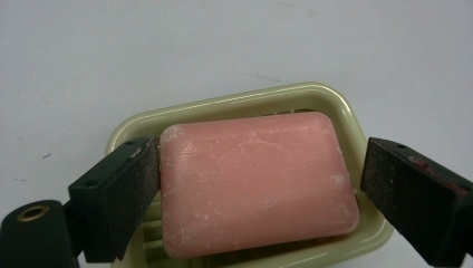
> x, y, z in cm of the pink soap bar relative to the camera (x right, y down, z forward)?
(0.8, 2.1, 9.2)
